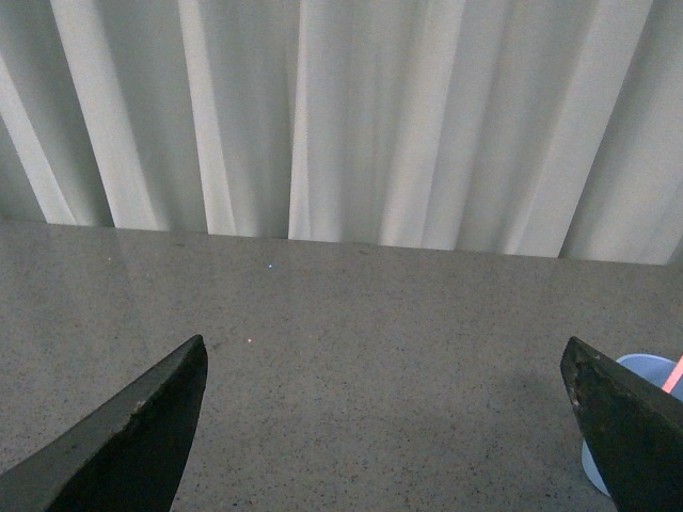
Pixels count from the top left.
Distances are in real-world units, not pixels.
**The spot at (x=364, y=85) is how far from the spot at (x=197, y=143)?**
The spot at (x=364, y=85) lies at a distance from the spot at (x=197, y=143) of about 24.3 centimeters.

**Quick one: depth of the spot at (x=245, y=52)?**
Measured from the camera, the spot at (x=245, y=52) is 54.7 centimeters away.

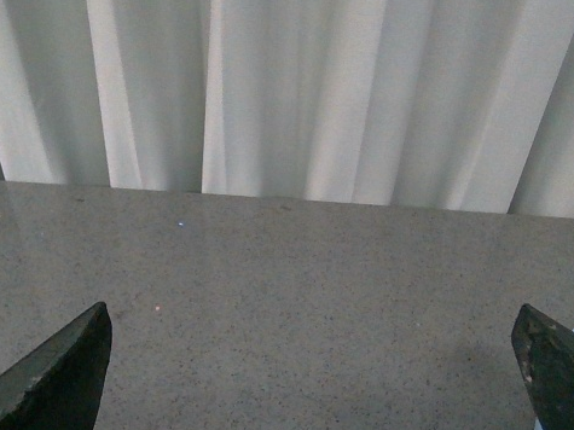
**The spot at (x=197, y=335) is how far from the spot at (x=274, y=93)?**
The spot at (x=197, y=335) lies at a distance from the spot at (x=274, y=93) of about 31.4 centimeters.

**Quick one: depth of the spot at (x=68, y=418)?**
Measured from the camera, the spot at (x=68, y=418) is 7.9 centimeters away.

